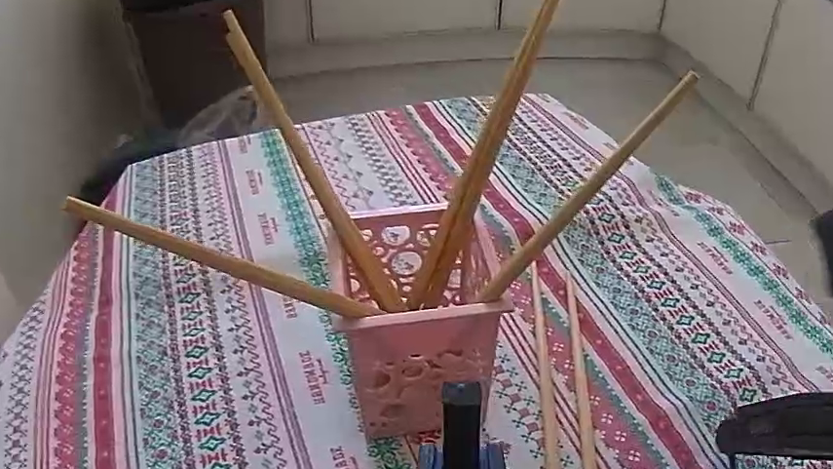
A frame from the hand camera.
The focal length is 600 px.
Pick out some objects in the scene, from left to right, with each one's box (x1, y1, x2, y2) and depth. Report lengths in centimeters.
1. wooden chopstick: [224, 10, 403, 312]; 29.4 cm
2. pink plastic basket: [328, 204, 511, 437]; 27.6 cm

